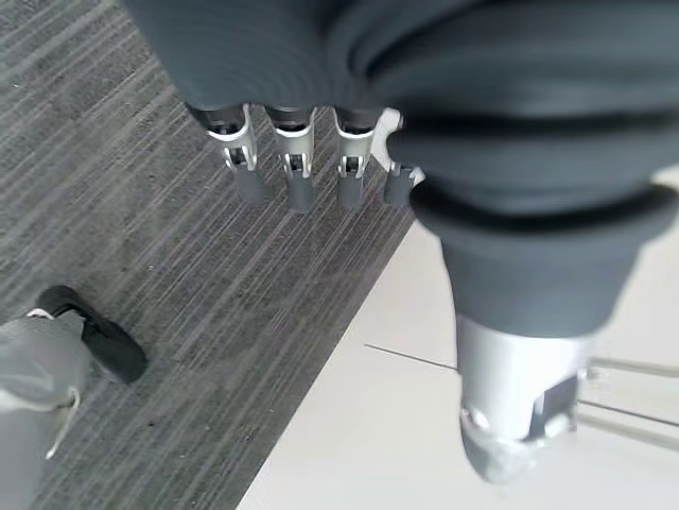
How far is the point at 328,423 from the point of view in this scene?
0.596 meters

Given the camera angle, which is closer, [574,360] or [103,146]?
[574,360]

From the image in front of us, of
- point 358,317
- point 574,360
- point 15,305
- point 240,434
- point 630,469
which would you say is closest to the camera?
point 574,360

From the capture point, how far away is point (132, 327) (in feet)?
1.879

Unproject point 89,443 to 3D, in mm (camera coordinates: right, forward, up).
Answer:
(-423, 536, -283)

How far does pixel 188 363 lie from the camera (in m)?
0.609

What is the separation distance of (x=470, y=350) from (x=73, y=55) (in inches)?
30.98

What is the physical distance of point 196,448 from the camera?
0.606 m

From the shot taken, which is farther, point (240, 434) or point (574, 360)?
point (240, 434)

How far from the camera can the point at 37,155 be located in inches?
20.56

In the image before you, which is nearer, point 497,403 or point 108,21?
point 497,403

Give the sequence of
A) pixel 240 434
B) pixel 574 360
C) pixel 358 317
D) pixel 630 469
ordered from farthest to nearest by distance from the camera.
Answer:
1. pixel 358 317
2. pixel 240 434
3. pixel 630 469
4. pixel 574 360

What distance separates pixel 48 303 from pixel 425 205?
0.649m

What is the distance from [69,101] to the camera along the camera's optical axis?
0.545 metres

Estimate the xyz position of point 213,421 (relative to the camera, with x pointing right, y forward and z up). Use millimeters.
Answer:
(-252, 623, -283)

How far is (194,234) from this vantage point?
62.7cm

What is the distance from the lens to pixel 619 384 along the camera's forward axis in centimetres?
29.7

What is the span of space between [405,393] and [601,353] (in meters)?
0.266

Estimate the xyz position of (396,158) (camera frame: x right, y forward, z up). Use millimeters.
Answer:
(10, 65, 23)

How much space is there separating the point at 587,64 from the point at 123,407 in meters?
0.712

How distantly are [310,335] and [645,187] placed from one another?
70.5 centimetres

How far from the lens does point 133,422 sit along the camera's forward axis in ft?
1.855

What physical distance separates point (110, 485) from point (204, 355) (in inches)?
9.83
